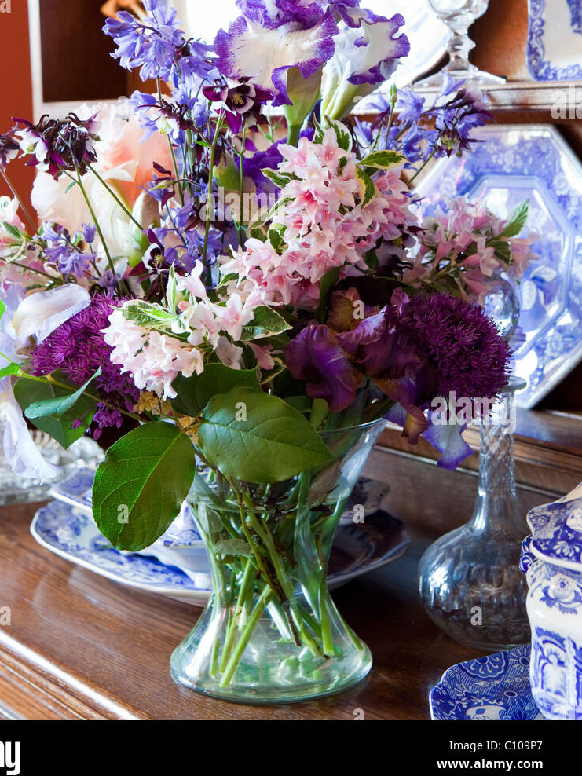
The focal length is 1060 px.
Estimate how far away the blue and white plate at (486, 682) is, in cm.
71.5
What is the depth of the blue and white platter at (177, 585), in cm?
95.7
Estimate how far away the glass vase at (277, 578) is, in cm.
73.0
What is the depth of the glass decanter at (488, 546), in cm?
81.7
